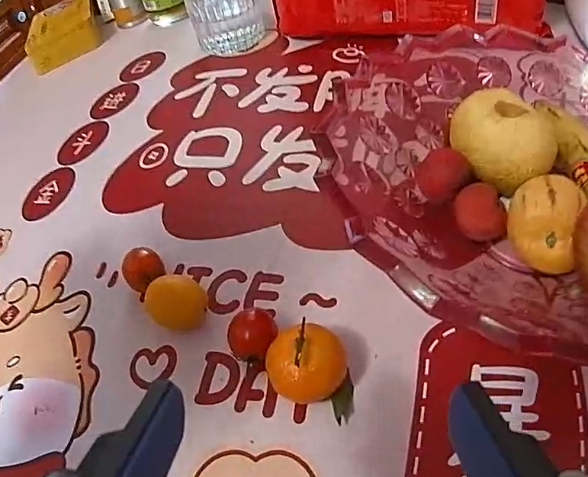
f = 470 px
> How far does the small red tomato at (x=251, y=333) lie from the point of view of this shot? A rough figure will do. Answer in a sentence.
Seen from the camera, the small red tomato at (x=251, y=333) lies at a depth of 234 millimeters.
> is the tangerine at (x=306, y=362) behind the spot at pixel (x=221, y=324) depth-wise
No.
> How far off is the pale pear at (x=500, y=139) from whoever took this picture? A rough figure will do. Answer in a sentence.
Looking through the camera, the pale pear at (x=500, y=139) is about 247 millimeters away.
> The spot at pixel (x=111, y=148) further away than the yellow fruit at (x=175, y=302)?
Yes.
